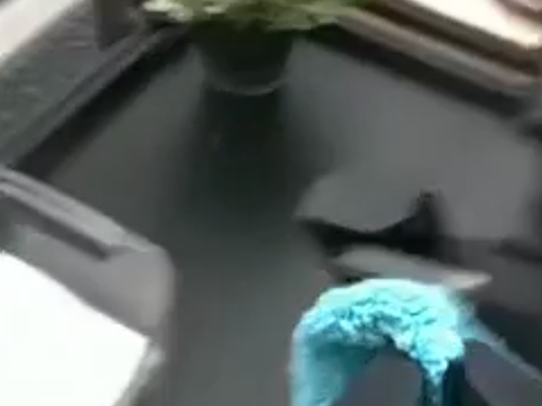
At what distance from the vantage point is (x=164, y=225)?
19.85 inches

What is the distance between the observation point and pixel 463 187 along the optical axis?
53.7cm

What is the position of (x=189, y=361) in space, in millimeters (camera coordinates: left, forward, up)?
(46, 435, -93)

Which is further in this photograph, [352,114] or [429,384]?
[352,114]

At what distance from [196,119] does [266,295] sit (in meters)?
0.170

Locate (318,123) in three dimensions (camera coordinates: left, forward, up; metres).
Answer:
(-0.039, 0.577, 0.061)

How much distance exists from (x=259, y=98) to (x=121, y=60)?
0.360 feet

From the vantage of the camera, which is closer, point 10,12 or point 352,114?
point 352,114

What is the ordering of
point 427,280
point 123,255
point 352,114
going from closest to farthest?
point 427,280 < point 123,255 < point 352,114

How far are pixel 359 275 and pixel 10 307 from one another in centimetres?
27.2

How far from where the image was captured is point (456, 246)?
20.9cm

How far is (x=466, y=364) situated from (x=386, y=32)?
0.564 m

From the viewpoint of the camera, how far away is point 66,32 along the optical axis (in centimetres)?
106.7

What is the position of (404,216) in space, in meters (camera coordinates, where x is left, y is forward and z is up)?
(-0.036, 0.193, -0.004)

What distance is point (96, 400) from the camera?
1.259 feet

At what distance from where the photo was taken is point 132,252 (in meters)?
0.364

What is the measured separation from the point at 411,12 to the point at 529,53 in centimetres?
10.9

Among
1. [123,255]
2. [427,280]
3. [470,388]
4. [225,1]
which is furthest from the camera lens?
[225,1]

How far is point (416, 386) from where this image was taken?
8.6cm

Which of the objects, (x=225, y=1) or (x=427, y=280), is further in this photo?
(x=225, y=1)

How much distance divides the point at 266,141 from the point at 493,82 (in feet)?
0.645

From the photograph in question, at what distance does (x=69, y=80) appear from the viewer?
57.6 cm

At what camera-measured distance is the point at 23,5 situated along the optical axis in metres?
2.101
